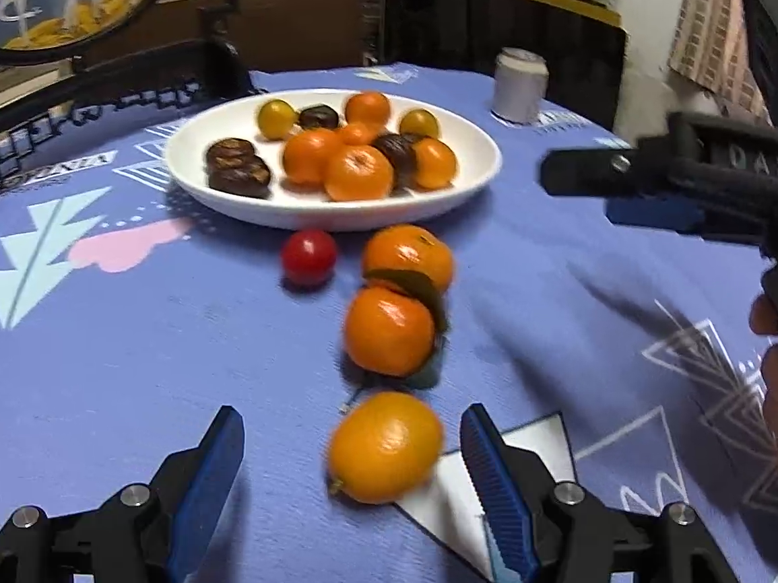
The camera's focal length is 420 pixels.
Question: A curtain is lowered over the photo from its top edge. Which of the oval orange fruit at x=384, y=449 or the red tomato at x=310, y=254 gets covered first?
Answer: the red tomato

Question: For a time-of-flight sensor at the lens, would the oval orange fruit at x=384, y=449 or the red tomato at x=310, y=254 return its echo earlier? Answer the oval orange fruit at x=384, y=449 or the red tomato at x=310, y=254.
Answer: the oval orange fruit

